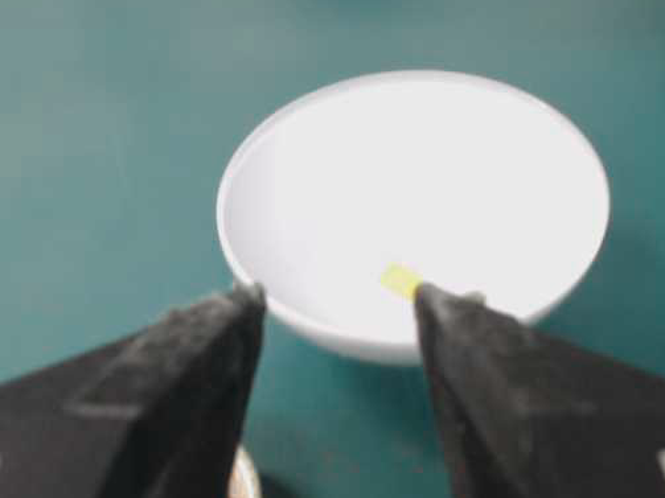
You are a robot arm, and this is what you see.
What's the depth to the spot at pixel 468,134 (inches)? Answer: 16.5 in
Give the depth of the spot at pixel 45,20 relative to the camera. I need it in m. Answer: 0.627 m
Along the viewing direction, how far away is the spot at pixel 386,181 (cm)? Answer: 43.1 cm
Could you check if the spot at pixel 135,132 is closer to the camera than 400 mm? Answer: No
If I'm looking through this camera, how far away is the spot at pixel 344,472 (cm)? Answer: 34.1 cm
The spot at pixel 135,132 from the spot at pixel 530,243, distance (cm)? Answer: 25.2 cm
